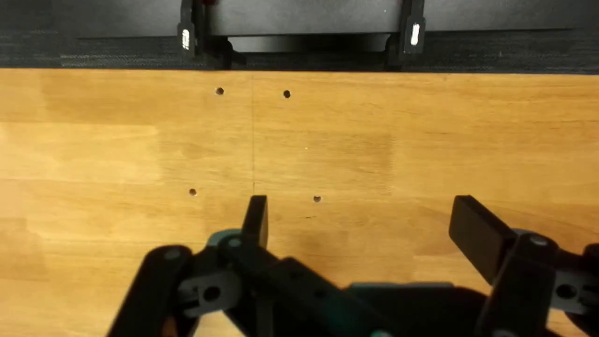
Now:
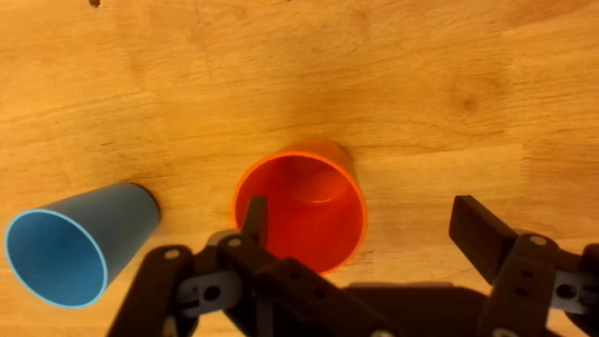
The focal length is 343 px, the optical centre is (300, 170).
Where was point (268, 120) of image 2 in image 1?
hidden
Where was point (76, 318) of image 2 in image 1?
out of view
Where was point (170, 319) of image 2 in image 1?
on the gripper
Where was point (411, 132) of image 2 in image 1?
hidden
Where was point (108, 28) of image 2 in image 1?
[201, 208]
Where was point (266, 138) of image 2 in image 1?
hidden
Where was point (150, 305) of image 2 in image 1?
on the gripper
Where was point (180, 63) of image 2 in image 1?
hidden
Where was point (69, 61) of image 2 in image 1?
[170, 218]
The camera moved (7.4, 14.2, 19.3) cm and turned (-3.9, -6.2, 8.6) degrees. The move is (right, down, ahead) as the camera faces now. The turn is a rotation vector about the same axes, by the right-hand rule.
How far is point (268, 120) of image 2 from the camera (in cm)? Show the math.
Same point in image 1: hidden, so can't triangulate
Depth by eye ≈ 26.3 cm
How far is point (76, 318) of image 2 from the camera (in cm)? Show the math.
Same point in image 1: out of view, so can't triangulate
Depth by eye ≈ 37.0 cm
